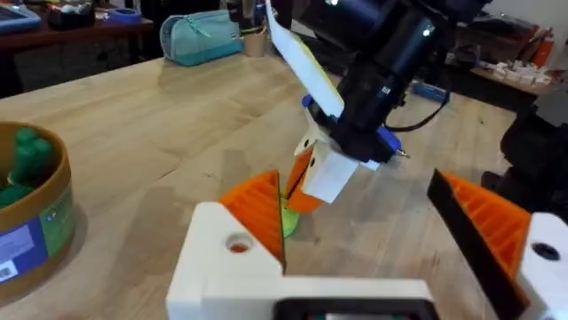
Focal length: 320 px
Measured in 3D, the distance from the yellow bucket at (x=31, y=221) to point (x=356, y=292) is 25.3 centimetres.
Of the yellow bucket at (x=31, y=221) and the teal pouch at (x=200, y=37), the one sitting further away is the teal pouch.
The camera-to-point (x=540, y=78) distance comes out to 118.1 centimetres.
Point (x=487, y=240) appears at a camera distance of 11.9 centimetres.
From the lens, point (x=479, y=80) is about 104.5 centimetres away.
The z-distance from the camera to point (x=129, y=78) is 62.2 centimetres.
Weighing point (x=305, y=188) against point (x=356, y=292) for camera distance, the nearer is point (x=356, y=292).
